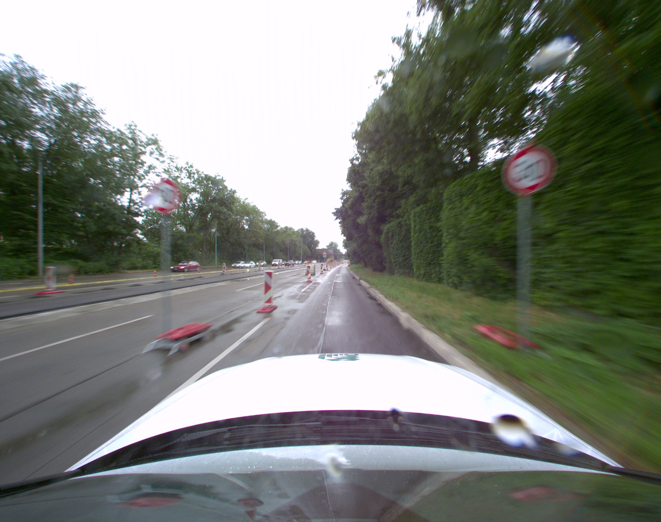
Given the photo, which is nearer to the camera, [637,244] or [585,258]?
[637,244]

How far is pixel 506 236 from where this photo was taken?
320 inches

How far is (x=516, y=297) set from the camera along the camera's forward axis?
22.5 ft

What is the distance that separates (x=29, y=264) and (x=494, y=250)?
31.2 m

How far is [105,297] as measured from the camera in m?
10.4

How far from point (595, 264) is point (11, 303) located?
16602 millimetres

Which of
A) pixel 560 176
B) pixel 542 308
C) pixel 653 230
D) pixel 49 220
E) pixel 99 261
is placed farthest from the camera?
pixel 99 261

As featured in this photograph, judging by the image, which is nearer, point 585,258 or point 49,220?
point 585,258

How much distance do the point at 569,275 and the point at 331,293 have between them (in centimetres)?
803

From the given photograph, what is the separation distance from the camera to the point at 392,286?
1197cm

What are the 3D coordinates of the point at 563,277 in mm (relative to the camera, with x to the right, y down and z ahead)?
(4992, 387, 5408)

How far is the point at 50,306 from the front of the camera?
8332 millimetres

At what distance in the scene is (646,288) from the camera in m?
4.05

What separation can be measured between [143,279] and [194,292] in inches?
477

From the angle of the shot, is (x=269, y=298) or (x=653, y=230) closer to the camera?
(x=653, y=230)

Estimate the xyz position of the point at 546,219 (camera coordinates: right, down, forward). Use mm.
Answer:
(4579, -847, 5354)

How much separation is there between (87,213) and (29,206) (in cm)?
370

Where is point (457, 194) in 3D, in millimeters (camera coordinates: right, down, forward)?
(4795, -2508, 9662)

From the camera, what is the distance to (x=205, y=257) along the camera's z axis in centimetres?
4997

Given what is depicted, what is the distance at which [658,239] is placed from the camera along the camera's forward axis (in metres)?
3.82

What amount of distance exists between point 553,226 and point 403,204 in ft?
49.1

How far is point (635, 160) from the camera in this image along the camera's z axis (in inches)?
162

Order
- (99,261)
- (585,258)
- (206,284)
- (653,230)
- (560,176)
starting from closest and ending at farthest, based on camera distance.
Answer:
(653,230) < (585,258) < (560,176) < (206,284) < (99,261)
